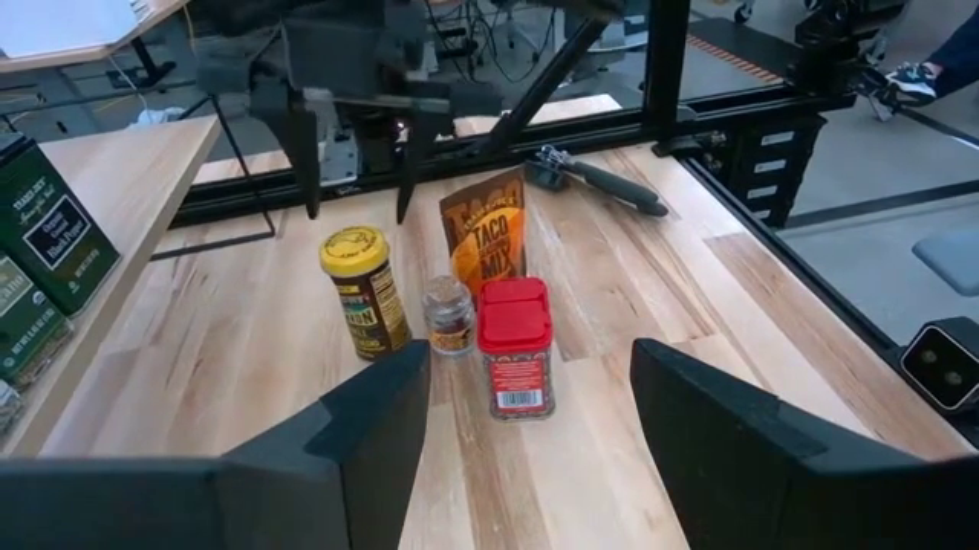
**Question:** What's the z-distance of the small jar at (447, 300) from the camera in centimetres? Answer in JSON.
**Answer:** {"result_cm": 37.8}

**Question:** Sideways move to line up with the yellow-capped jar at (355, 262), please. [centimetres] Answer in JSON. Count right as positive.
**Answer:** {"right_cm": -10.7}

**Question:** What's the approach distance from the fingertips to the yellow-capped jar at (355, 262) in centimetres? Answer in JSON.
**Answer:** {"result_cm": 23.4}

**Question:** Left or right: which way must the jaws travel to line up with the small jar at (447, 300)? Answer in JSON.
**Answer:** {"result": "left"}

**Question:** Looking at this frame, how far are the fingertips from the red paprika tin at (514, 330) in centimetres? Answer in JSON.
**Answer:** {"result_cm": 20.5}

